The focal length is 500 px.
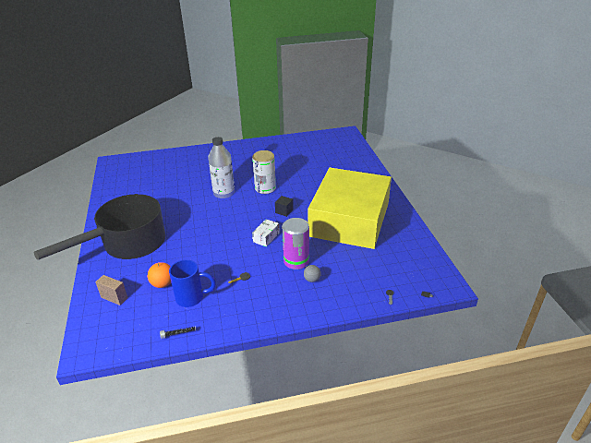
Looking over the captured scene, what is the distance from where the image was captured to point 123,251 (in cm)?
129.7

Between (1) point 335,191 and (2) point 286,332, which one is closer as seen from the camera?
(2) point 286,332

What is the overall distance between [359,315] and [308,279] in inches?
6.01

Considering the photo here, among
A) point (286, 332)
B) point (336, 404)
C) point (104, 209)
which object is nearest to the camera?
point (336, 404)

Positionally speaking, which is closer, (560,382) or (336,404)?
(336,404)

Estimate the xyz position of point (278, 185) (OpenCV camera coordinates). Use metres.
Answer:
(-0.054, -0.116, 1.586)

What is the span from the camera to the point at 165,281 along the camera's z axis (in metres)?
1.20

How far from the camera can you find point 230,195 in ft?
5.04

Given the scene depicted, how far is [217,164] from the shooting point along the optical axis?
4.790 ft

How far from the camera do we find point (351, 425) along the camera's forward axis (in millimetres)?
772

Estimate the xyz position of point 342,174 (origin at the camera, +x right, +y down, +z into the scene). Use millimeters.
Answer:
(136, -136, 1448)

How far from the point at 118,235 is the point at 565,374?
102.1cm

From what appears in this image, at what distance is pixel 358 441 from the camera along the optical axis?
2.645 feet

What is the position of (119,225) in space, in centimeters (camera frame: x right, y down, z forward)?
(-50.1, 1.2, 141.9)

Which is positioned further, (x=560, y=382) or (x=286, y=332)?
(x=286, y=332)

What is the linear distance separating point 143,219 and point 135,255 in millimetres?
159

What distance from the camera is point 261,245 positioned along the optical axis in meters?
1.35

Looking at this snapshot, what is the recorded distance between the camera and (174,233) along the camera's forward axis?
1.40 meters

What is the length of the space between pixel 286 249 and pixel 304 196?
0.34 metres

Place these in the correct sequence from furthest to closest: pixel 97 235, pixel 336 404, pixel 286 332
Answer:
pixel 97 235, pixel 286 332, pixel 336 404

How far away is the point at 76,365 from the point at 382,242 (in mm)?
800

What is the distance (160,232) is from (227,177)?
275mm

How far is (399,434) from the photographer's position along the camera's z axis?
821 mm
